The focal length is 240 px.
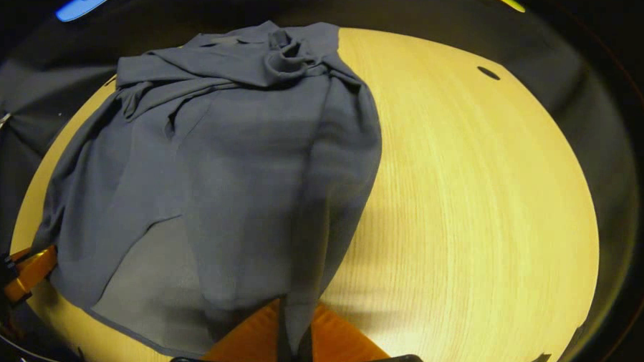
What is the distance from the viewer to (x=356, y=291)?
0.137 metres

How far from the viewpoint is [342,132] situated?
0.202 meters

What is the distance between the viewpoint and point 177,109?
22.9 cm

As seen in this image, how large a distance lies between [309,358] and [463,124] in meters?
0.292

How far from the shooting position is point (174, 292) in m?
0.118

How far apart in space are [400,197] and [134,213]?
0.229m

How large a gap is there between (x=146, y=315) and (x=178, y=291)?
0.041m

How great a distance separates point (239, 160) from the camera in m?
0.184

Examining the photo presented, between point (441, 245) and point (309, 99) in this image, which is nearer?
point (441, 245)

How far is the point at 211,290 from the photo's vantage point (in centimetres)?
12.3

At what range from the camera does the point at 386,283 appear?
0.457 feet

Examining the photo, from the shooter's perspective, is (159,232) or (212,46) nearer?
(159,232)

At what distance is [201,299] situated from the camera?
0.388ft

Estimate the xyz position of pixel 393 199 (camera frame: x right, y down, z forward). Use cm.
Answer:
(5.7, 1.6, 17.7)

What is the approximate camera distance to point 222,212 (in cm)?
15.6

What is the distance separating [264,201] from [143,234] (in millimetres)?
110

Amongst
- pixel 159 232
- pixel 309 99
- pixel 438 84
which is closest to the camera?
pixel 159 232

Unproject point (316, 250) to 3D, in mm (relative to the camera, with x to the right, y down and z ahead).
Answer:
(-3, 50, 141)

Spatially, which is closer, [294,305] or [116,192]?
[294,305]

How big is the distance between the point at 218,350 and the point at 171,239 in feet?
0.357

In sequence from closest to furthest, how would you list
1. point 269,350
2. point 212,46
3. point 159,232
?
point 269,350 < point 159,232 < point 212,46

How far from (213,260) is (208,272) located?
0.011 m

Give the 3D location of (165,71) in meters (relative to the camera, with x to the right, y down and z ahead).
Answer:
(-0.234, -0.210, 0.263)
